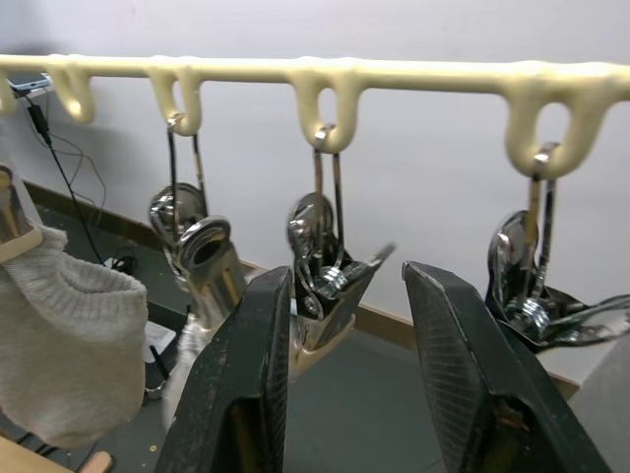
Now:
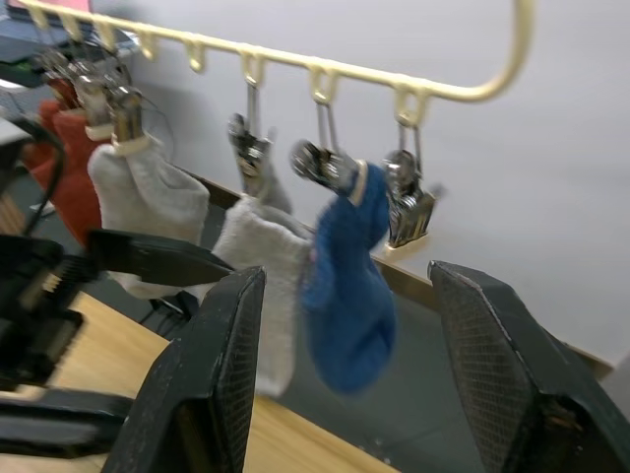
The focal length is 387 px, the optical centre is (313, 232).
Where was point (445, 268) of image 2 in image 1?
on the gripper
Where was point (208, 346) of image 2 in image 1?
on the gripper
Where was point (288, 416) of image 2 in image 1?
out of view
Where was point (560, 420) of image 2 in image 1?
on the gripper
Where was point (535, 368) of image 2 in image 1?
on the gripper
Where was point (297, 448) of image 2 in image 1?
out of view
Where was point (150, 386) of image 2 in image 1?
on the gripper
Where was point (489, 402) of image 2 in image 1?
on the gripper
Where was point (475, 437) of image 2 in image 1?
on the gripper
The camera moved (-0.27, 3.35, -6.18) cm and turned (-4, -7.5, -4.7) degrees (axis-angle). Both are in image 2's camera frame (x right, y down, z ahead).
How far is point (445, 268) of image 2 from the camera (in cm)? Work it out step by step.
In image 1: it moves with the camera, so can't triangulate
Estimated depth ~ 9.7 cm
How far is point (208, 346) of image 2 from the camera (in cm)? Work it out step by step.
In image 1: it moves with the camera, so can't triangulate
Estimated depth ~ 6.8 cm
